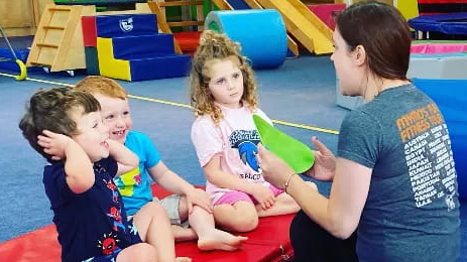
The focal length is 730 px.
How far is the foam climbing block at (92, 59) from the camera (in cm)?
807.8
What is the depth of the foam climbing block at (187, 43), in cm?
939.1
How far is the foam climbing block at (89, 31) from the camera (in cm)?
789.8
